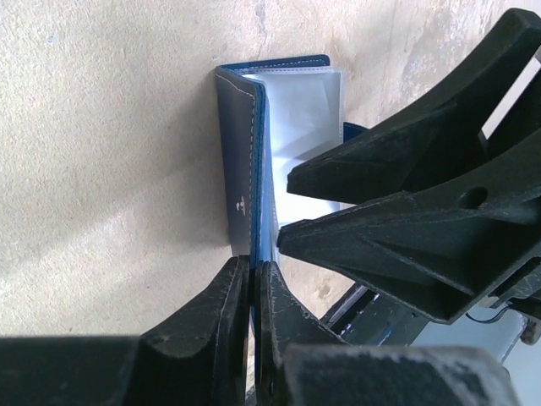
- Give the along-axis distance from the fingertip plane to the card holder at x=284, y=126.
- About 9.3 centimeters, forward only.
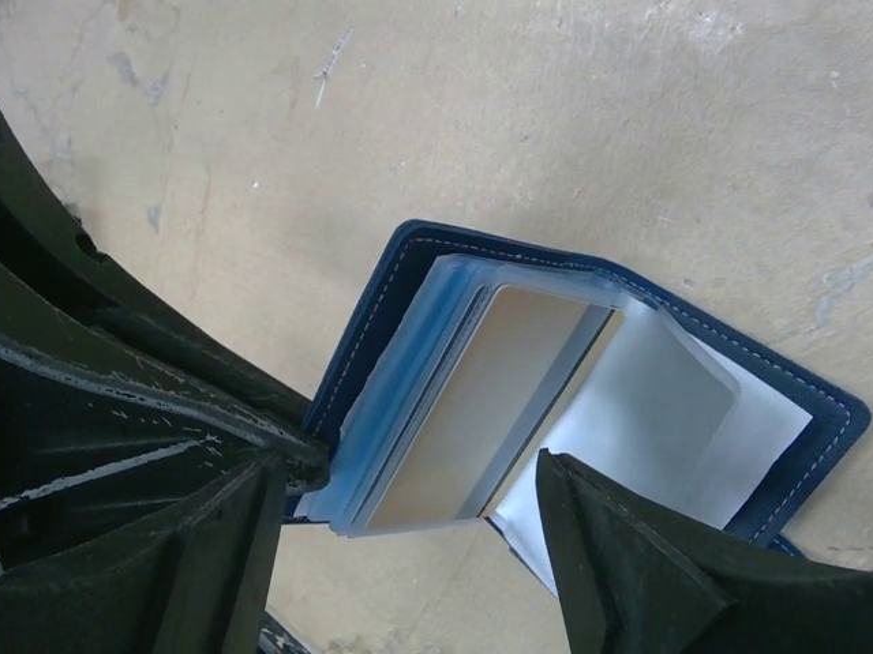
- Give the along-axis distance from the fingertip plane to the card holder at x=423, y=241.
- About 2.4 centimeters, forward only.
